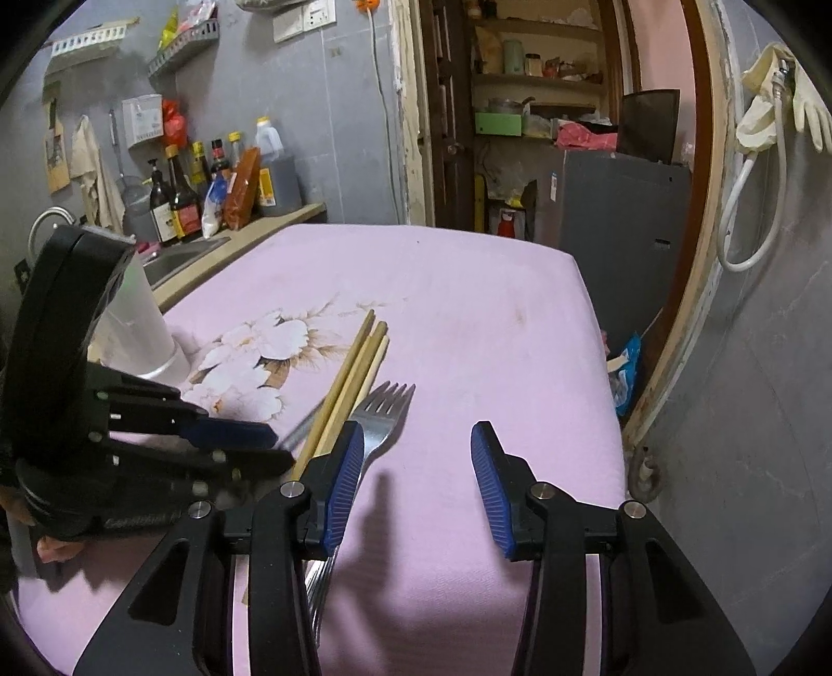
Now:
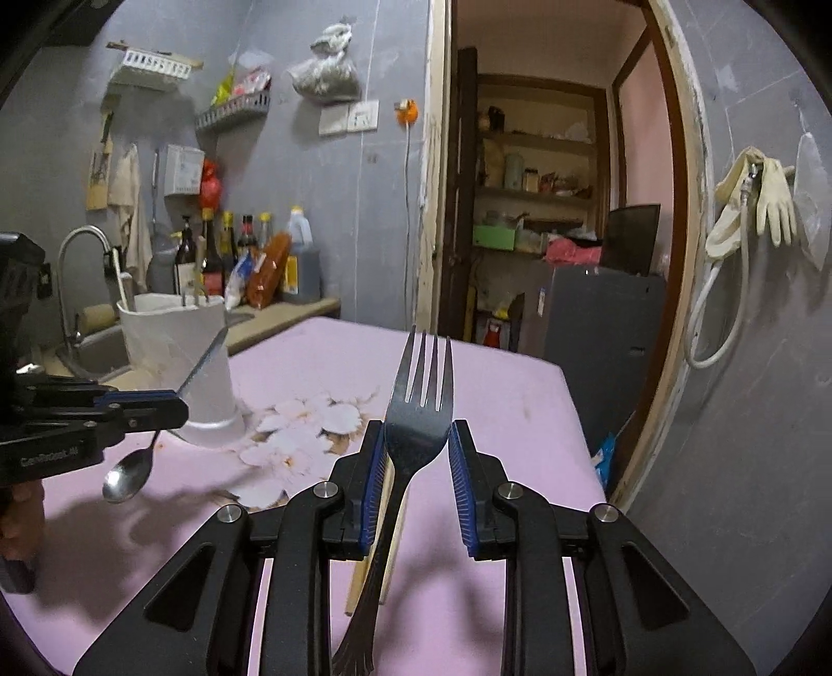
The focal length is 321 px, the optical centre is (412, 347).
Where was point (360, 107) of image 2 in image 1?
[314, 6]
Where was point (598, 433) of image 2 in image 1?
[623, 330]
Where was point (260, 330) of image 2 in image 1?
[228, 254]
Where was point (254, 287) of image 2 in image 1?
[229, 209]
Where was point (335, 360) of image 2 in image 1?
[297, 269]
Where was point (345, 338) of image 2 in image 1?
[315, 242]
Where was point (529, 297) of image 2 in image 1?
[541, 184]
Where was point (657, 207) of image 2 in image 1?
[676, 92]
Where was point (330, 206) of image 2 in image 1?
[299, 109]
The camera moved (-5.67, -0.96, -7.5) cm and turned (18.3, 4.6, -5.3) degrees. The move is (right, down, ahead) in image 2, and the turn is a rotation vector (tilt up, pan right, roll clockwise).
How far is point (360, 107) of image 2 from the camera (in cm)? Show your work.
Match in image 1: (314, 6)
Lens distortion: too large to triangulate
Depth by eye ~ 64.9 cm
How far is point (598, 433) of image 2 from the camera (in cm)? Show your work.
Match in image 1: (623, 330)
Lens distortion: too large to triangulate
Depth by eye ~ 110.6 cm
